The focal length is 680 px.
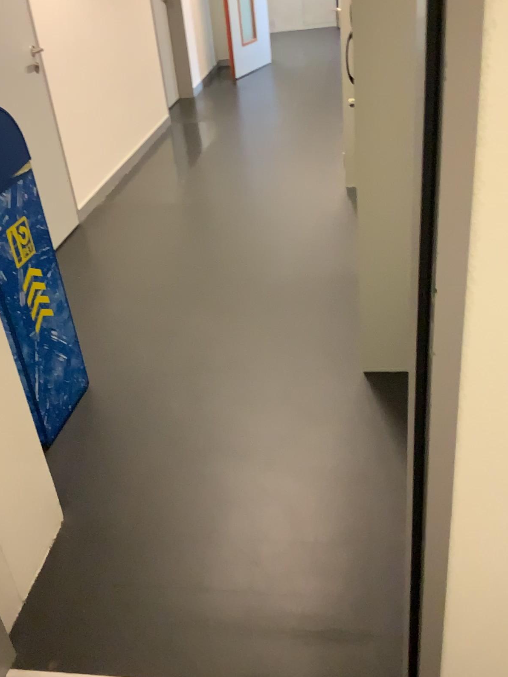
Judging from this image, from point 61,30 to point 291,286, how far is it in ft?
7.25

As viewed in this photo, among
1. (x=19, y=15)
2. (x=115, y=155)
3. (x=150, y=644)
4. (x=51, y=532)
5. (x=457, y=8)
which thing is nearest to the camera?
(x=457, y=8)

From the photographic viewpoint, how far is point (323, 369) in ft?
8.37

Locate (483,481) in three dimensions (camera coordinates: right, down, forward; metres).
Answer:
(0.33, 0.21, 0.99)

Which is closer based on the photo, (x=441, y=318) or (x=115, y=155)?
(x=441, y=318)

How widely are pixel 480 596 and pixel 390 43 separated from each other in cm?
147

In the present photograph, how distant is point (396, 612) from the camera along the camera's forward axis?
5.35ft

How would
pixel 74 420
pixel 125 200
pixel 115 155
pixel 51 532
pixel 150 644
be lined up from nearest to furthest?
pixel 150 644, pixel 51 532, pixel 74 420, pixel 125 200, pixel 115 155

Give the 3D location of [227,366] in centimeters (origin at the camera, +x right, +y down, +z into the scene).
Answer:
(-10, 11, 261)

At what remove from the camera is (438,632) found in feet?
3.88

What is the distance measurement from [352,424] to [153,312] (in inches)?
46.0

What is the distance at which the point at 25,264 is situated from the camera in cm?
216

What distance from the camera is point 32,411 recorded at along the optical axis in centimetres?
221

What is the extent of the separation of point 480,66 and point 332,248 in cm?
277

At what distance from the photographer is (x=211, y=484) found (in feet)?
6.77

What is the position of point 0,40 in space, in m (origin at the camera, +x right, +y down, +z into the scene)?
(-1.23, -1.45, 3.21)

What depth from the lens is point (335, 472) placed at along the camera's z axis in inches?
81.2

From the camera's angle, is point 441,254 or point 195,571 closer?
point 441,254

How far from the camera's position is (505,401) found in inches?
35.8

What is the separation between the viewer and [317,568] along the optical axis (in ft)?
5.78

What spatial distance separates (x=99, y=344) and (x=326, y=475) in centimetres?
123

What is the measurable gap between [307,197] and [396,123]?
2.10 metres
